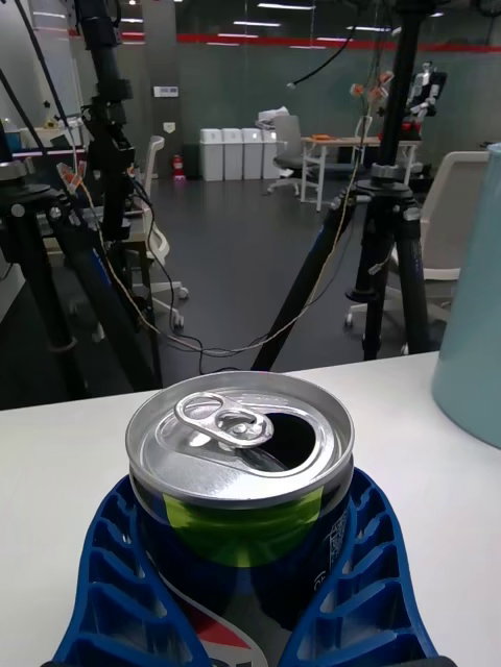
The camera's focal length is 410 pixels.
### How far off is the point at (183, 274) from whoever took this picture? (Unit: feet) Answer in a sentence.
The point at (183, 274) sits about 9.5 ft away.

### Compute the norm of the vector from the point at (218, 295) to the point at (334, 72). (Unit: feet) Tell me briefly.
Around 17.6 ft, point to point.

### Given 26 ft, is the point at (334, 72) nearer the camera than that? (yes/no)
yes

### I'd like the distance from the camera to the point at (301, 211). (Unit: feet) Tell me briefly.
Roughly 15.1 ft from the viewpoint.

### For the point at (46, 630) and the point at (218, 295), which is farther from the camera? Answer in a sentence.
The more distant is the point at (218, 295).

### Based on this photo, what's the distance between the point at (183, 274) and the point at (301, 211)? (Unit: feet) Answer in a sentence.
That's roughly 7.3 ft.

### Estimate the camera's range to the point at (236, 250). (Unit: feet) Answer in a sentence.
It's roughly 11.1 ft from the lens.

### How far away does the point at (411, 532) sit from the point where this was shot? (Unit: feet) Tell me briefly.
Close to 0.9 ft.

